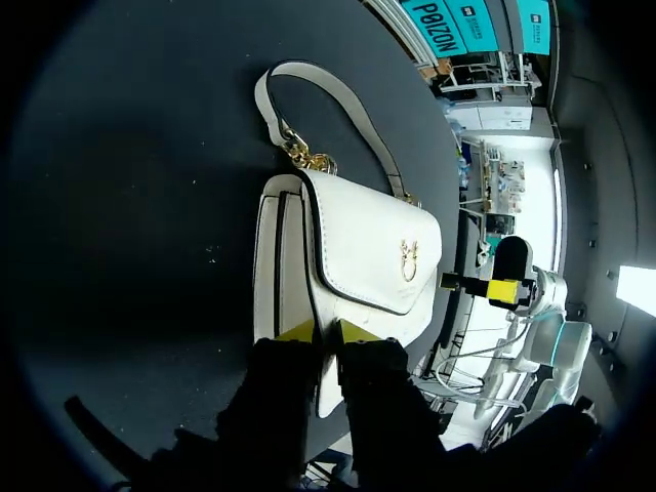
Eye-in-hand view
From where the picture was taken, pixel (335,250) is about 10.1 centimetres away.
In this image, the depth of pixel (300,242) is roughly 11.1 centimetres.
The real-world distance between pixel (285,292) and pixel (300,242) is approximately 2.9 centimetres.
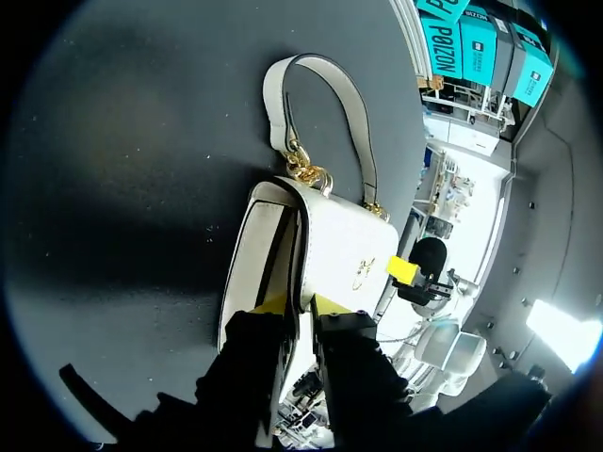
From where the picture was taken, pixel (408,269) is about 22.3 centimetres away.
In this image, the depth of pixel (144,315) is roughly 7.4 centimetres.
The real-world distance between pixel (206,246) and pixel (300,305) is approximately 5.9 centimetres.
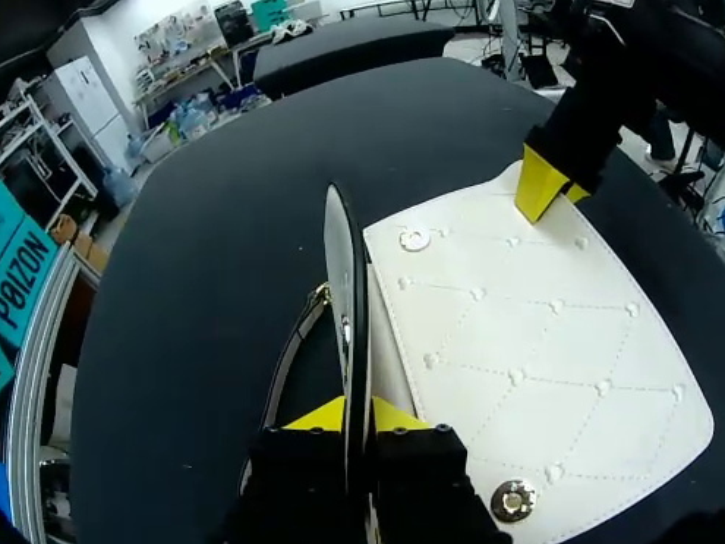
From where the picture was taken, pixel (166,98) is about 304.8 centimetres away.
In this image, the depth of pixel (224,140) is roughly 49.7 centimetres.
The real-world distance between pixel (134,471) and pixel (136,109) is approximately 459.6 centimetres.
